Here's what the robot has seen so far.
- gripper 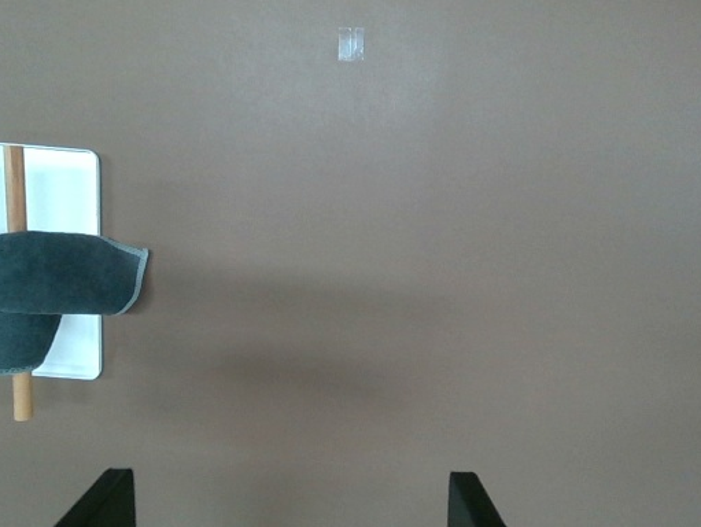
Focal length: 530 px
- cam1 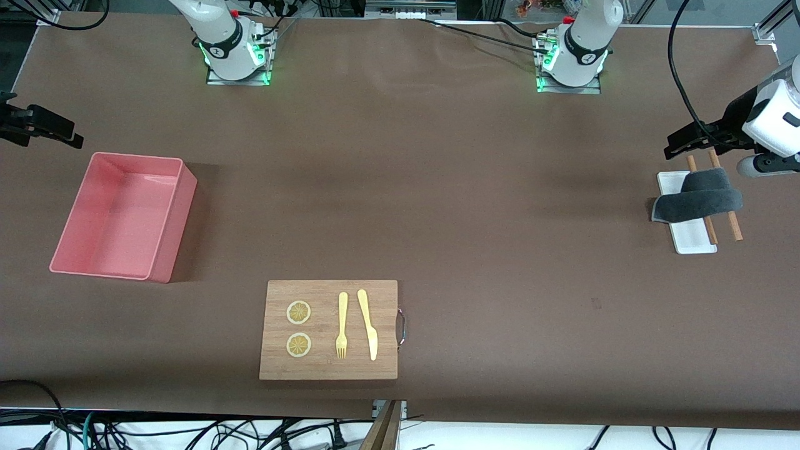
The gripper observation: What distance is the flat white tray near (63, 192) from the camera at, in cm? 51.7 centimetres.
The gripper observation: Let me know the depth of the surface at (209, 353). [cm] It's roughly 56.0 centimetres from the lens.
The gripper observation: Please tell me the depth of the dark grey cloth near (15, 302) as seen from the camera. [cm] It's roughly 41.6 centimetres from the lens.
